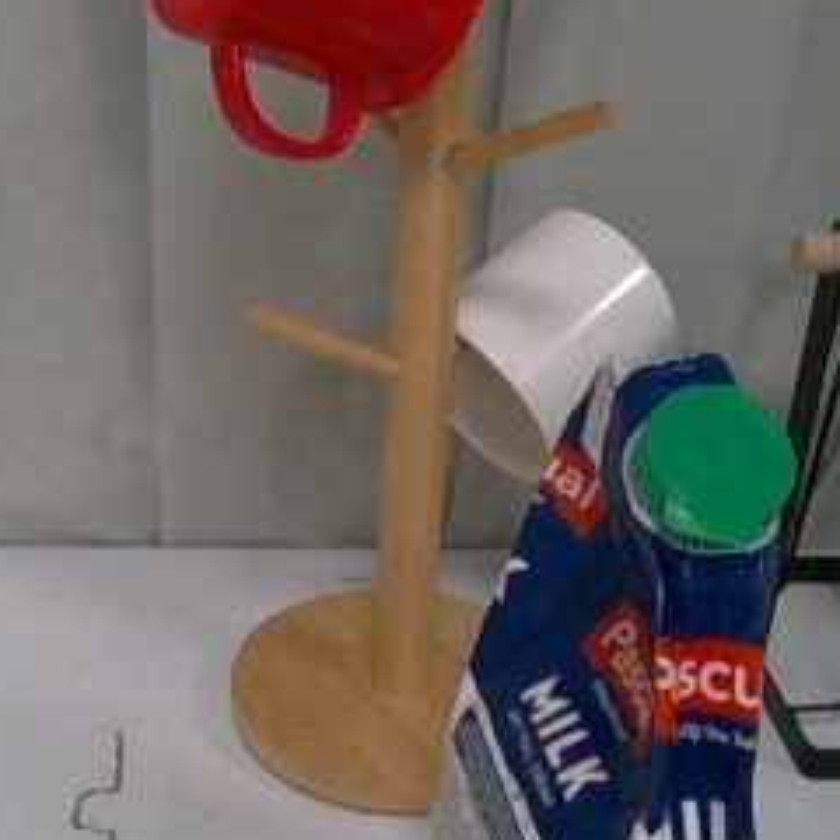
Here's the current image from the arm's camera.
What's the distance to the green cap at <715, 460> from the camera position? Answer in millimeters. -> 265
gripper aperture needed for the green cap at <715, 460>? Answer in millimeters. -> 30
